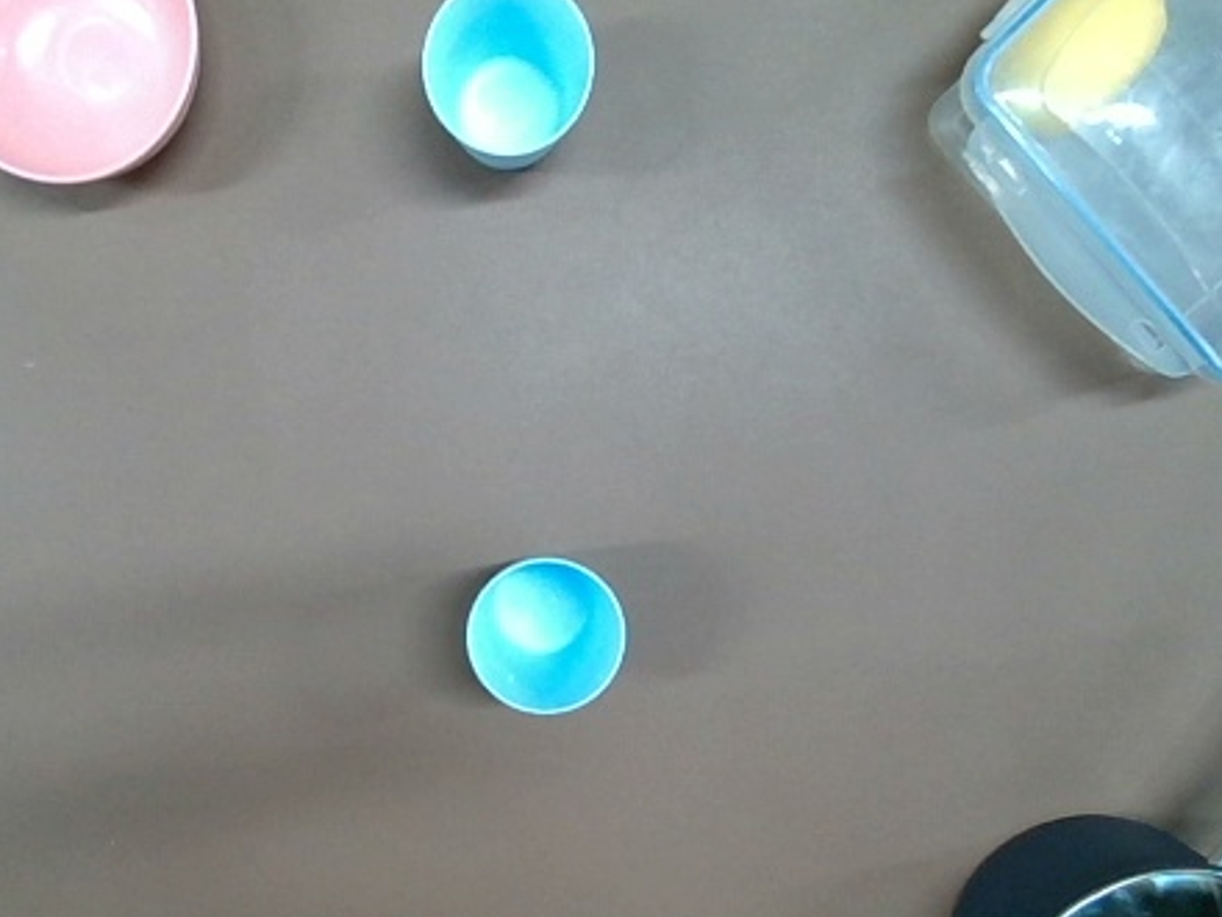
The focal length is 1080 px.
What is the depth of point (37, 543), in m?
0.598
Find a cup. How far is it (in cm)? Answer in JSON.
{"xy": [512, 45], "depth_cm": 51.9}
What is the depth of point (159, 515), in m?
0.593
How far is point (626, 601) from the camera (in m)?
0.595
